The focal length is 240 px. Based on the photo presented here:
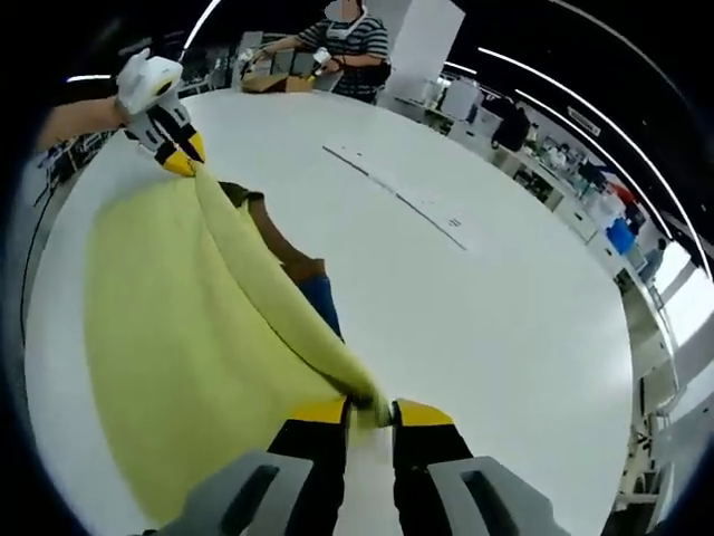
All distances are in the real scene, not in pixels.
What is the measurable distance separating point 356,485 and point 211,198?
26.4cm

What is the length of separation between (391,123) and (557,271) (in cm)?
62.3

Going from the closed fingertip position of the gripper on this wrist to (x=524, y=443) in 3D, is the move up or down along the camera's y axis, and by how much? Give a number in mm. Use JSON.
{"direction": "down", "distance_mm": 68}

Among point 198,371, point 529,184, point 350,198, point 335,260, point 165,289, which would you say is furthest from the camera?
point 529,184

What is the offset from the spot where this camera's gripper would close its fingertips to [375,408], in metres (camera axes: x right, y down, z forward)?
(-0.007, 0.009, -0.012)

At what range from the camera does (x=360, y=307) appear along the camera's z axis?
6.83 inches

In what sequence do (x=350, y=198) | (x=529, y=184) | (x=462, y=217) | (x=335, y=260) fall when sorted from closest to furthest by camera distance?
(x=335, y=260) → (x=350, y=198) → (x=462, y=217) → (x=529, y=184)

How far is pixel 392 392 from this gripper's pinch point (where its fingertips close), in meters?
0.017

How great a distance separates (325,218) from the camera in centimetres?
22.8

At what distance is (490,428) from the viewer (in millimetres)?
132

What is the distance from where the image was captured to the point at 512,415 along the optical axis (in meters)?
0.140

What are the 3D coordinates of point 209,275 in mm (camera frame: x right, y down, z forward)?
(-112, -9, 141)

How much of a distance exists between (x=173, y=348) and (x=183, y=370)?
0.055ft

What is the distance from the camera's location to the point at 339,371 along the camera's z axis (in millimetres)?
123

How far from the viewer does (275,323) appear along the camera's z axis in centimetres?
13.7

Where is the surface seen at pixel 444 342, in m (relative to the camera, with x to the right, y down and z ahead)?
(0.060, 0.042, 0.172)

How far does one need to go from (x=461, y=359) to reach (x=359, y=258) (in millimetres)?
118

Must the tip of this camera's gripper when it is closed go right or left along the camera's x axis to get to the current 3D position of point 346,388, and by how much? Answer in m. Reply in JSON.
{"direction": "left", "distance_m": 0.022}

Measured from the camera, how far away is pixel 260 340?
128 mm

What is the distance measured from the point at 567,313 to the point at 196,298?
41.6 cm

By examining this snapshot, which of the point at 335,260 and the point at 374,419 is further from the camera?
the point at 335,260

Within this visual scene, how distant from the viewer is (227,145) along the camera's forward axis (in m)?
0.301

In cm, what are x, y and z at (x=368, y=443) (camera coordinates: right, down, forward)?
(0.1, 8.5, 10.9)

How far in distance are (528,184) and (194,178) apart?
4.794 metres

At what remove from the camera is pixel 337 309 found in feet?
0.550

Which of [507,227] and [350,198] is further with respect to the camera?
[507,227]

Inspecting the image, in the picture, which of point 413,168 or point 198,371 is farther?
point 413,168
